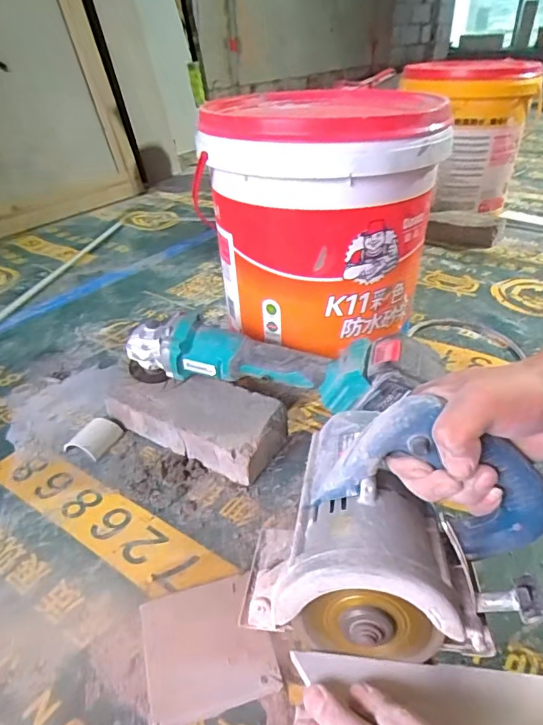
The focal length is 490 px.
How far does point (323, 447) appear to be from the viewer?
0.433 m

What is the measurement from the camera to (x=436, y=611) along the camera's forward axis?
0.298m

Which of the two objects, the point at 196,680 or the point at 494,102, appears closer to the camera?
the point at 196,680

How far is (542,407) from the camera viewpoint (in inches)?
11.90

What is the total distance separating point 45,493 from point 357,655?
37.4cm

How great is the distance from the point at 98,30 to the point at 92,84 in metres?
0.137

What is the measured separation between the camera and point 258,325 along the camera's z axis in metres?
0.669

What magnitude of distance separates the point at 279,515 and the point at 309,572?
21.2 cm

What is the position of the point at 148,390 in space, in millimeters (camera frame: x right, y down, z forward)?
(-156, 35, 624)

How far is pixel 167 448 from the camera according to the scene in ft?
1.964

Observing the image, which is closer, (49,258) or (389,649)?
(389,649)

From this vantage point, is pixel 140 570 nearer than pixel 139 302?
Yes

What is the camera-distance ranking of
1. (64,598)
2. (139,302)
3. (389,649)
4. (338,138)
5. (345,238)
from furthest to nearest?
(139,302) > (345,238) > (338,138) > (64,598) > (389,649)

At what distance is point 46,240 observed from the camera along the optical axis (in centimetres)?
123.0

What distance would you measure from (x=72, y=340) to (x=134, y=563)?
47.4cm

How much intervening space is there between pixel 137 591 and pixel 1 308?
27.56 inches

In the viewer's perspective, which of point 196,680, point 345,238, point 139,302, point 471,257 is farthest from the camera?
point 471,257

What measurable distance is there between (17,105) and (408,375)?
1.288m

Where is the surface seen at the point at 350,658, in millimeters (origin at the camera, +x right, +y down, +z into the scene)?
(55, 204, 339)

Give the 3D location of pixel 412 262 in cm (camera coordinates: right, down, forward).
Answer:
(18.5, -13.1, 64.5)

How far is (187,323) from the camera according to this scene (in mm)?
580

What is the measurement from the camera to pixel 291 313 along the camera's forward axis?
0.638 metres

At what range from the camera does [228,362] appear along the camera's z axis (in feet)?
1.884
